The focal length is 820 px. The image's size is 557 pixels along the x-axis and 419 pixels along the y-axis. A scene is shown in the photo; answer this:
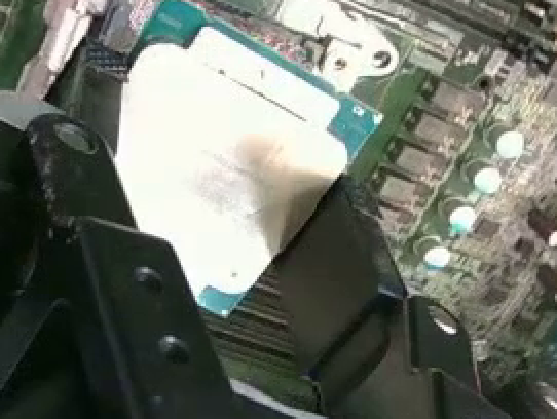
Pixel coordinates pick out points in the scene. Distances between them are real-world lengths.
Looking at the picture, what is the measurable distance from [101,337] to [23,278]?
31 millimetres

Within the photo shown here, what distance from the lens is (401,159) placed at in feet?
0.809

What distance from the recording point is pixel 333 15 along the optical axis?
0.228 metres

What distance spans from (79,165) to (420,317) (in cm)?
5.6

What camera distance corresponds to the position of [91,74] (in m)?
0.137

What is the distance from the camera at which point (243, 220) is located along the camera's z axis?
0.155 m

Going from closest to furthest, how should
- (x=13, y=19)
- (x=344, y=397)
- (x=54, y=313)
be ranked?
(x=54, y=313) < (x=344, y=397) < (x=13, y=19)

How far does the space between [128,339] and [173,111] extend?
70 mm

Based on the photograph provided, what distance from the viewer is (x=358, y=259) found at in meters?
0.140

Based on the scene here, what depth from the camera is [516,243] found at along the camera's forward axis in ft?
0.898

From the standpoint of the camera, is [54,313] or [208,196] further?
[208,196]

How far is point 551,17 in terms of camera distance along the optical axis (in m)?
0.227

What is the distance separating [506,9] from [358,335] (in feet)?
0.442

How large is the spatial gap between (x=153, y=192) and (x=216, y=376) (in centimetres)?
7.2

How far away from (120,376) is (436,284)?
213 millimetres

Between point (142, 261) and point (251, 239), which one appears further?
point (251, 239)

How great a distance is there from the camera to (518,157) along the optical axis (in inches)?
10.21

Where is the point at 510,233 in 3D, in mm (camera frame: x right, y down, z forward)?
(73, 7, 272)

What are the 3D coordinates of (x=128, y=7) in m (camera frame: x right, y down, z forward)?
(-0.040, -0.054, 0.215)

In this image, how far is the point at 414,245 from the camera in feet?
0.876

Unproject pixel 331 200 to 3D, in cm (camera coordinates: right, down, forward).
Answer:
(0.9, -0.2, 15.3)

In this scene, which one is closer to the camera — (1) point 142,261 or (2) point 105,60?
(1) point 142,261

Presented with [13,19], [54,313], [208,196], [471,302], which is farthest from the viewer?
[471,302]
